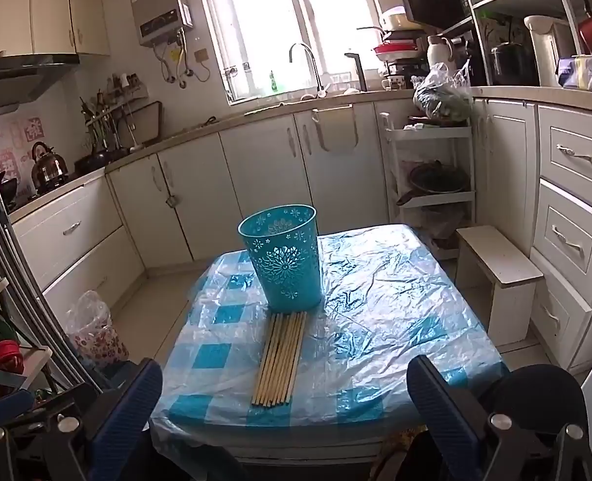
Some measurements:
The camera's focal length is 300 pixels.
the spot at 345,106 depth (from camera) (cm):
114.9
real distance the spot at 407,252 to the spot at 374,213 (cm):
89.2
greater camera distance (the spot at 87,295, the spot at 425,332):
spot at 87,295
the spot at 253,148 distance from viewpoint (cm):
139.0
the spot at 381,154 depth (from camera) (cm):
133.7
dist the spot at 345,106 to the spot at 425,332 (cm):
102.2
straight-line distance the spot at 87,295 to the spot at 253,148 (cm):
99.6
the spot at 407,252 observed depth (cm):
60.9
